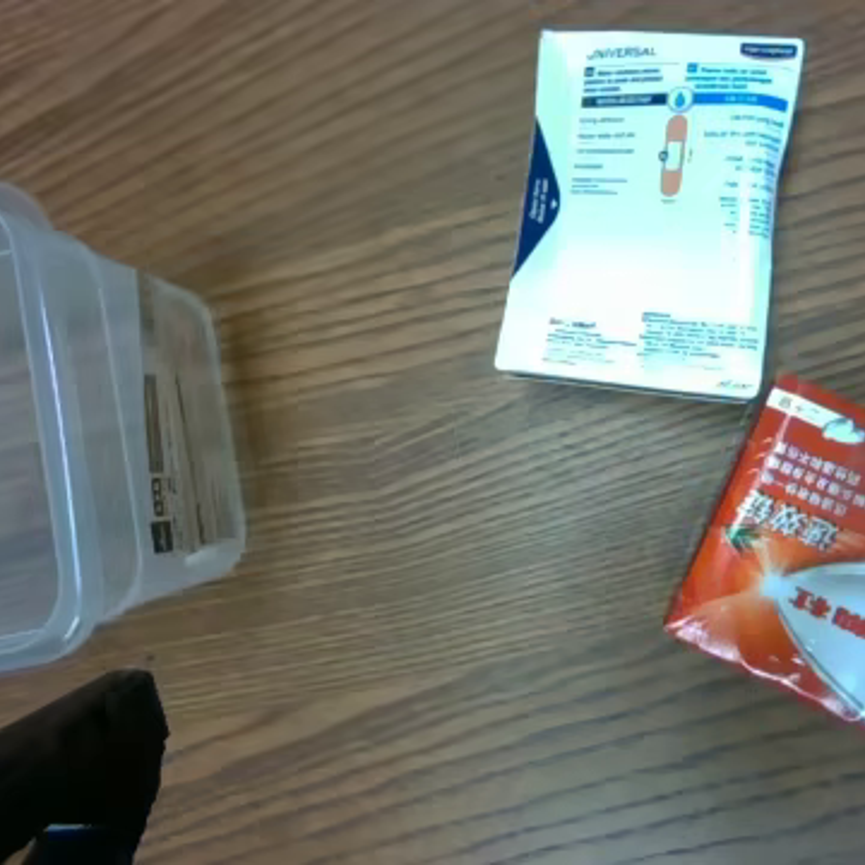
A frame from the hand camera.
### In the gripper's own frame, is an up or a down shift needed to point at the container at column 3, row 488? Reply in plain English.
For pointing at the container at column 3, row 488, the required vertical shift in the end effector's frame is down.

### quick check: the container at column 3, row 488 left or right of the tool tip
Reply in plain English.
To reach the container at column 3, row 488, the hand has to go left.

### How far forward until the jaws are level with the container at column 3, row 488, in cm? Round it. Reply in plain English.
Projected onto the approach axis, the distance from the fingertips to the container at column 3, row 488 comes to 21 cm.

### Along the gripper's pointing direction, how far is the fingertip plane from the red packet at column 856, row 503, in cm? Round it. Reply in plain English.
The approach-axis offset between the TCP and the red packet at column 856, row 503 is 13 cm.

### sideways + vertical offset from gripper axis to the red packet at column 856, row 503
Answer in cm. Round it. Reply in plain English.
In the gripper's own frame, pointing the fingers straight at the red packet at column 856, row 503 calls for a shift of 10 cm right and 4 cm down.

